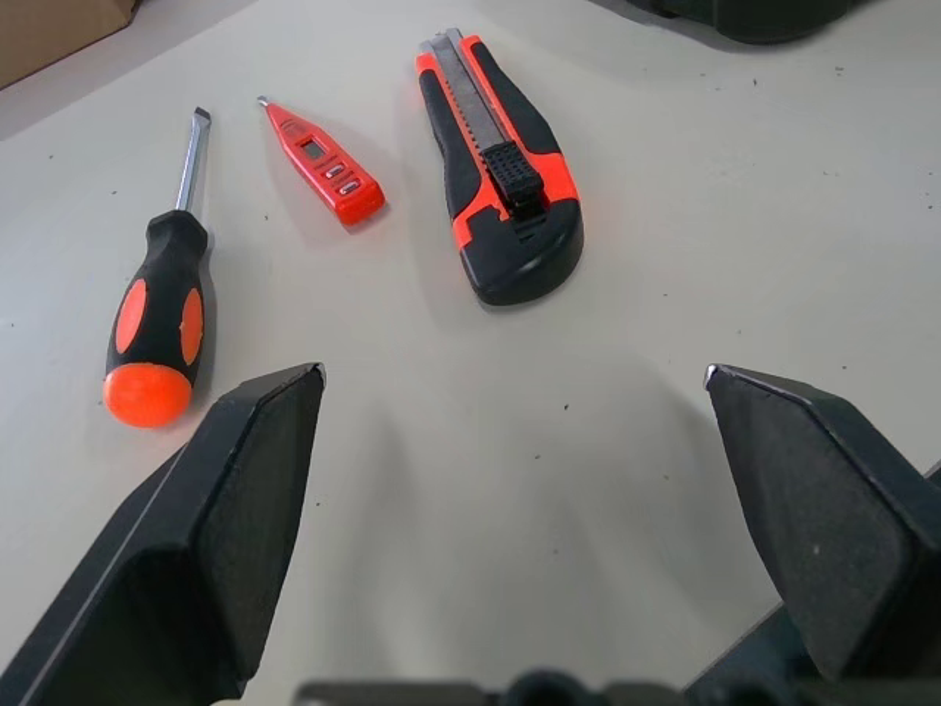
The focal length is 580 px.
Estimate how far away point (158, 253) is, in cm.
16.9
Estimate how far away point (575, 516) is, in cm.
11.2
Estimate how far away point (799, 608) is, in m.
0.075
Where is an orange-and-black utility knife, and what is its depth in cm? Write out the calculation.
Location: (510, 194)
Opposite edges: (445, 176), (557, 148)
Size in the image = √((557 − 445)² + (176 − 148)²) = 115 px
Actual size ≈ 3.2 cm
Depth = focal length × actual size ÷ size in the image = 580 × 3.2 ÷ 115 = 16.1 cm
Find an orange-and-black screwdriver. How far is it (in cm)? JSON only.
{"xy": [155, 346], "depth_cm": 14.5}
